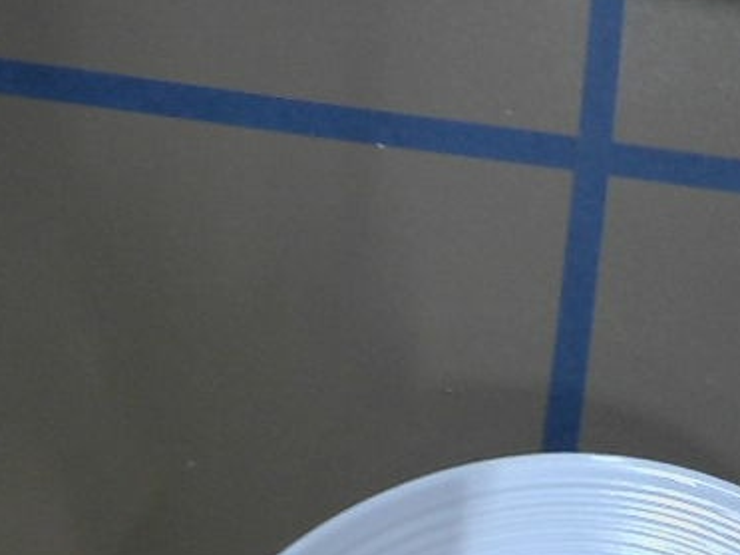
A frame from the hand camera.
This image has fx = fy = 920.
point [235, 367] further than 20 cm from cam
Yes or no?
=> yes
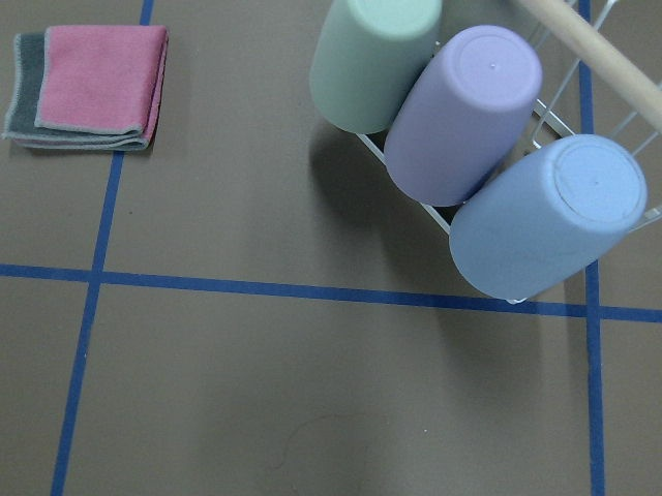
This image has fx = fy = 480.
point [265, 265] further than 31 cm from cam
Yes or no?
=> yes
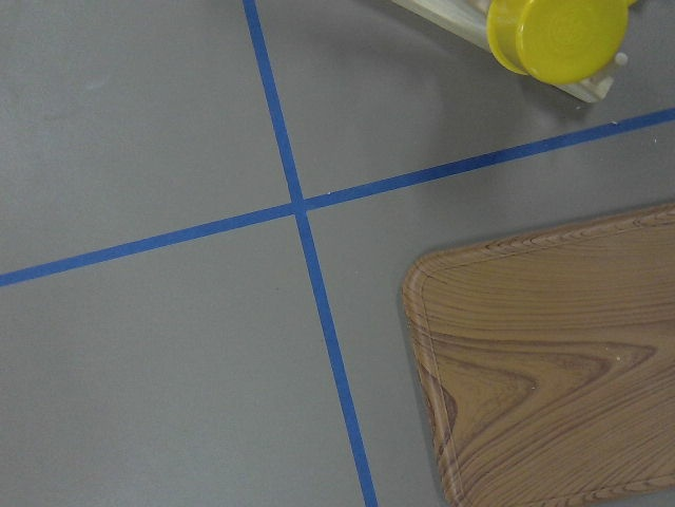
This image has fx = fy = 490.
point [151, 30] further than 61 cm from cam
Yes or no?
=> no
